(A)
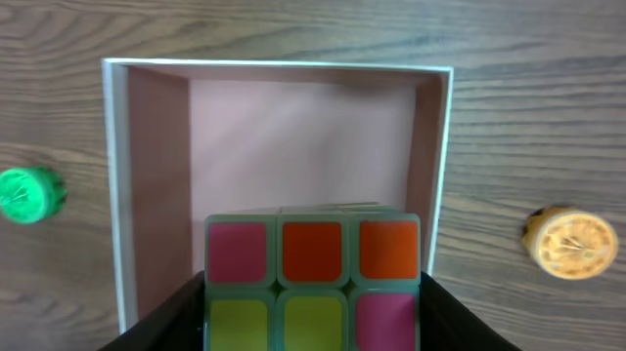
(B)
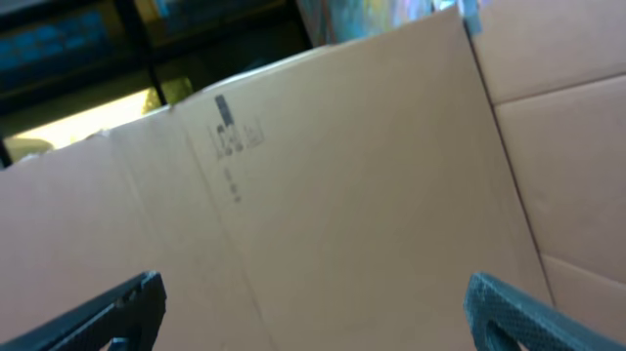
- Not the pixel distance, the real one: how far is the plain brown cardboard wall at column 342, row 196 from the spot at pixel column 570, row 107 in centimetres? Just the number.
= 45
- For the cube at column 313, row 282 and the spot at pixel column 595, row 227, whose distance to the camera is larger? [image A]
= spot at pixel column 595, row 227
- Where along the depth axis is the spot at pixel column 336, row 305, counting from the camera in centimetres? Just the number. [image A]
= 8
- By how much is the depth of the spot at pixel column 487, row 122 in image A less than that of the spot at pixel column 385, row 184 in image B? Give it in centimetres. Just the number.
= 48
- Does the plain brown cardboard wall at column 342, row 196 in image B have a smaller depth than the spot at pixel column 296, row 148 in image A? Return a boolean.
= false
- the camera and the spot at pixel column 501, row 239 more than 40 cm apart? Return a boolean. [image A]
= false
